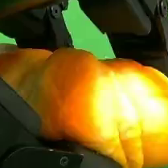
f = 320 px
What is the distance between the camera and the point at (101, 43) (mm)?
I'd say 231 millimetres.

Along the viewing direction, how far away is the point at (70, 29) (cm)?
The depth is 23.6 centimetres.

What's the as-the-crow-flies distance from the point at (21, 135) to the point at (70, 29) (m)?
They're about 0.157 metres apart.

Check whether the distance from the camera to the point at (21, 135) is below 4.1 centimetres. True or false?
False

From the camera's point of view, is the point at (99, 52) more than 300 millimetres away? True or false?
False

